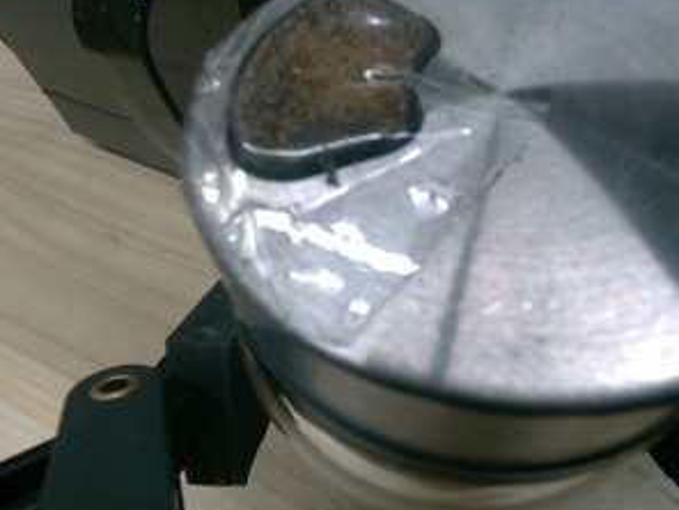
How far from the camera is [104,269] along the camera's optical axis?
186 mm

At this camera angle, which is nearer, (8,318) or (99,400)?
(99,400)

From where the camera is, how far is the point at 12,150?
8.66 inches

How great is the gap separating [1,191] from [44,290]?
0.173 feet

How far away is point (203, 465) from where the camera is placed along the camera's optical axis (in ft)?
0.251

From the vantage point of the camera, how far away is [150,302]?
0.585 feet

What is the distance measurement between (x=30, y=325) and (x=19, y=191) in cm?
6.1

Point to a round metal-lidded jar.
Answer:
[549, 205]

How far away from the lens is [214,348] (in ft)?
0.245

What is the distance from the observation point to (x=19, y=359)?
0.560ft

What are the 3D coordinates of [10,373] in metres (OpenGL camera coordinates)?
(-0.103, -0.037, -0.169)

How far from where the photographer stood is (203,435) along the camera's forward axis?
7.6cm

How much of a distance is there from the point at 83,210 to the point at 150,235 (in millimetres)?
30

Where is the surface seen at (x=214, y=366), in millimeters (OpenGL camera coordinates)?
(-18, -16, -75)

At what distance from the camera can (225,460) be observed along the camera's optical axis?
0.076 meters

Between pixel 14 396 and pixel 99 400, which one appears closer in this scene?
pixel 99 400

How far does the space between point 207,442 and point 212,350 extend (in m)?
0.014
